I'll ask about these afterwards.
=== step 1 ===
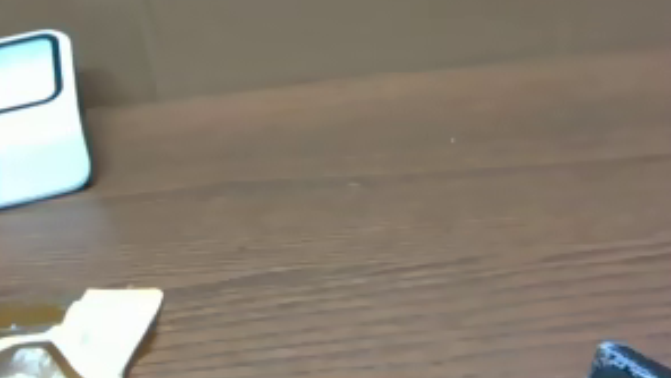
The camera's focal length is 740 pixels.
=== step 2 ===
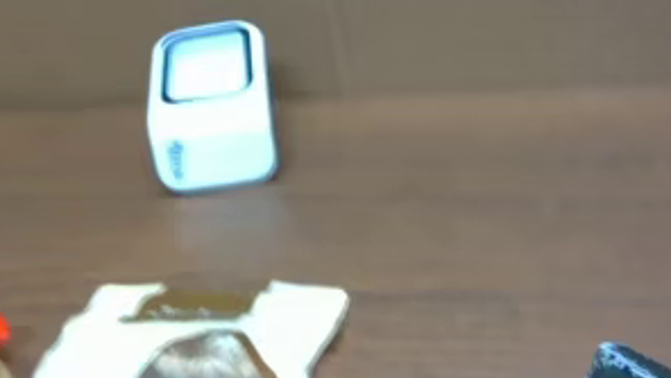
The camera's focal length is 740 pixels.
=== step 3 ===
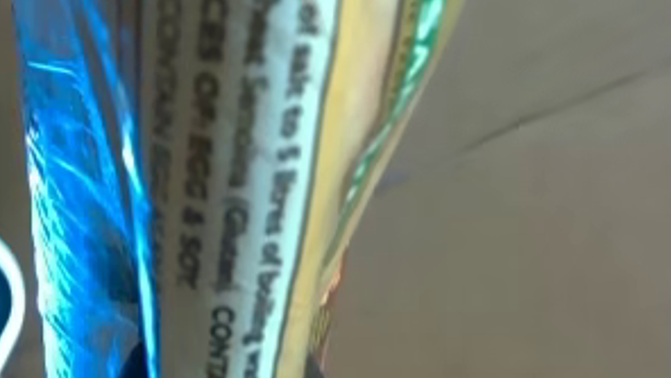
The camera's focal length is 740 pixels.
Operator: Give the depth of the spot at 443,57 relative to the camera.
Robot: 26.4 centimetres.
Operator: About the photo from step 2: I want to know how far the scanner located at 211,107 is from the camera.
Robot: 53.2 centimetres.
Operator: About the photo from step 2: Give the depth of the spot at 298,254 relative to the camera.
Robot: 46.9 centimetres.
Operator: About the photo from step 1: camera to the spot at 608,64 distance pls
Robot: 60.6 centimetres.
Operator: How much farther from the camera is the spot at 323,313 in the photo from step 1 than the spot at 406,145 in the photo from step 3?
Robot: 10.7 centimetres.
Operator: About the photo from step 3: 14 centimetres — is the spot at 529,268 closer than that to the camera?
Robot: No.
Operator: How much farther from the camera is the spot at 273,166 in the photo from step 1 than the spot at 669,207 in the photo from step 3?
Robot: 23.4 centimetres.
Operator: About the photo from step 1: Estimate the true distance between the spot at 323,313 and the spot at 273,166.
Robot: 16.0 centimetres.
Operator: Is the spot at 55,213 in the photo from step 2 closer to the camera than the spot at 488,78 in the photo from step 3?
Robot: No.
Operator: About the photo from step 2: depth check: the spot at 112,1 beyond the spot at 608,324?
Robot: Yes.
